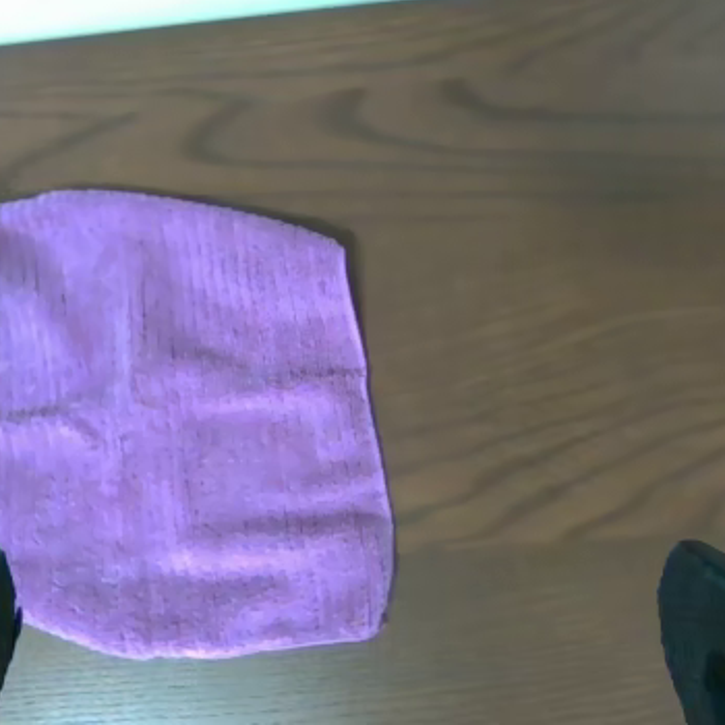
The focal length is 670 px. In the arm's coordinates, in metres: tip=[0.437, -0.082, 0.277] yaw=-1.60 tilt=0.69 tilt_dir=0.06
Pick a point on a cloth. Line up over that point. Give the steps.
Cloth: at (137, 417)
Where the gripper would land: (364, 546)
Gap right in the image: about -0.131 m
Gap up in the image: about 0.070 m
Image right, in the arm's axes = (cos(yaw), sin(yaw)) = (cos(-1.60), sin(-1.60)) = (-0.029, -1.000)
Image up, in the arm's axes = (-sin(yaw), cos(yaw)) = (1.000, -0.029)
Move = gap right * image right + gap up * image up = -0.131 * (-0.029, -1.000) + 0.070 * (1.000, -0.029) = (0.074, 0.129) m
New position = tip + move = (0.437, -0.082) + (0.074, 0.129) = (0.511, 0.047) m
Distance to move = sqrt(0.074^2 + 0.129^2) = 0.149 m
Lined up before the move (within 0.02 m)? 0.149 >= 0.02, so no
